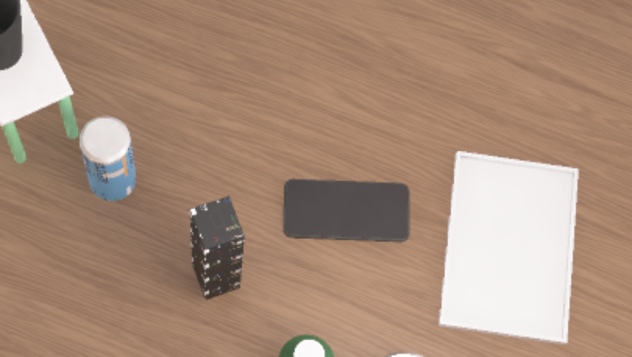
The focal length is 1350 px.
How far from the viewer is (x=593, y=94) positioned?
160.9 centimetres

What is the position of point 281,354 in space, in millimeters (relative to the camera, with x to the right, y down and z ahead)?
(-35, 179, 1380)

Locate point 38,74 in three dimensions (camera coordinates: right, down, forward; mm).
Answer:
(-291, -109, 1404)

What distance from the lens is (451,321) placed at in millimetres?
1494

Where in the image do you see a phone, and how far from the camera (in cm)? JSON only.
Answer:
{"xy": [347, 211], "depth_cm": 152.9}

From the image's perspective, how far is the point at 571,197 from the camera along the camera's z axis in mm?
1555

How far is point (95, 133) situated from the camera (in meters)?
1.404

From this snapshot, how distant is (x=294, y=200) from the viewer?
1529 millimetres

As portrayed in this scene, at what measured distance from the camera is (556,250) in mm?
1538

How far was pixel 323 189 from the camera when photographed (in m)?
1.536

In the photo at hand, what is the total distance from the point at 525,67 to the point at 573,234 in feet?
0.697

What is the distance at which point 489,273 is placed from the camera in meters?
1.523
